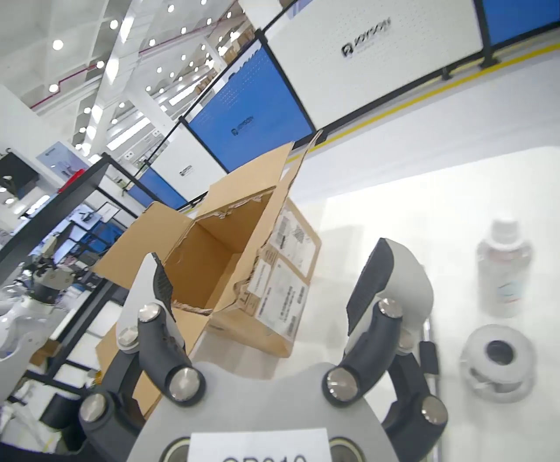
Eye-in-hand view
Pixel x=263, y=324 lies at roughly 0.30 m from the camera.
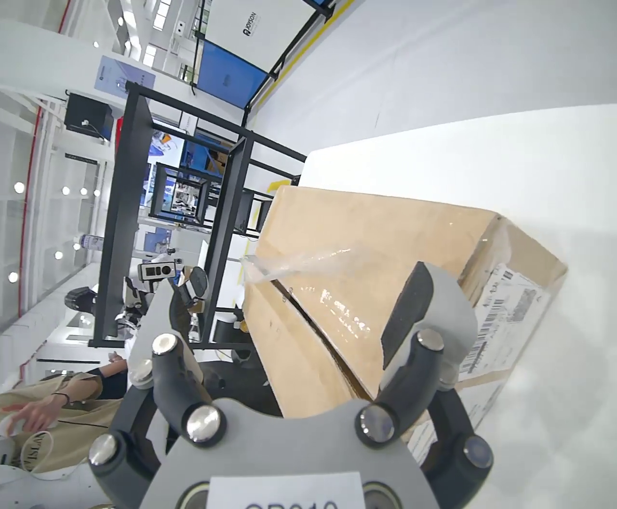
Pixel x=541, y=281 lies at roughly 0.16 m from the camera.
